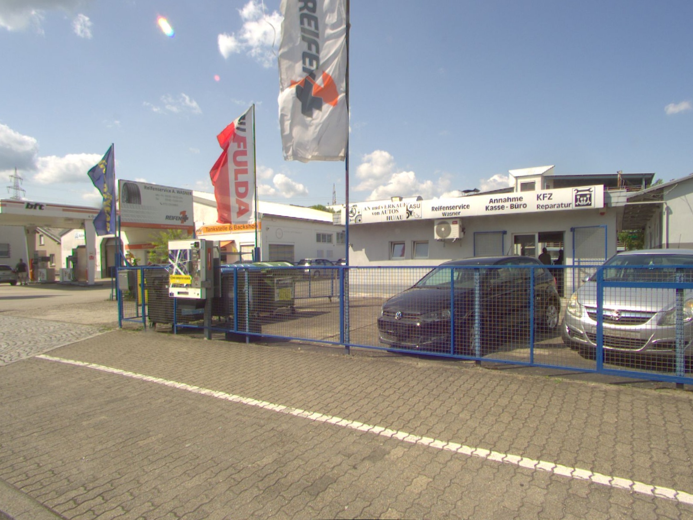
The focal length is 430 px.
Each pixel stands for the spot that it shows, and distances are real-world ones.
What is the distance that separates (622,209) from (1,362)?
49.5ft

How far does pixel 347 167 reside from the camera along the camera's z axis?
20.5 feet

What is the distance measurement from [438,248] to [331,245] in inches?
884

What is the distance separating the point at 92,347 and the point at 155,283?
184cm

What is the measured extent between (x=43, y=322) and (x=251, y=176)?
652 centimetres

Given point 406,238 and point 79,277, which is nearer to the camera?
point 406,238

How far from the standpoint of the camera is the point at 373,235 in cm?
1682

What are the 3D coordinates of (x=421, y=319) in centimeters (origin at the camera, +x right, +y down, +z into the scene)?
(109, 83, 613)

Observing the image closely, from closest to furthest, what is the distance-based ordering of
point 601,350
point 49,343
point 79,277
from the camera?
point 601,350
point 49,343
point 79,277

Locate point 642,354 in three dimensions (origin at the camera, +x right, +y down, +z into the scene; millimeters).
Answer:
(3505, 1076, 4885)

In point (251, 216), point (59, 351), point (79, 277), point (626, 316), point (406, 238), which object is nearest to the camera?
point (626, 316)

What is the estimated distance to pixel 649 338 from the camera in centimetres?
482

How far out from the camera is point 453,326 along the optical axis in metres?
5.36

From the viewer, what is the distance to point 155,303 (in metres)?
9.03

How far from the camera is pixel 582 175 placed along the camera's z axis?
68.1m

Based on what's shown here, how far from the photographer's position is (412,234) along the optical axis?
1588 cm

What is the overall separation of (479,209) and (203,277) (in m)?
9.43

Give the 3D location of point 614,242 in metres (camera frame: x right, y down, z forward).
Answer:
(7.91, -0.51, 12.26)

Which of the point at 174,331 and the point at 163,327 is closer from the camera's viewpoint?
the point at 174,331

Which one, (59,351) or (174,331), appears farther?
(174,331)

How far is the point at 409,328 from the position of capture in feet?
19.3

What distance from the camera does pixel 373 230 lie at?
55.1 ft

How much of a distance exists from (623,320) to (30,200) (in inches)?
1196
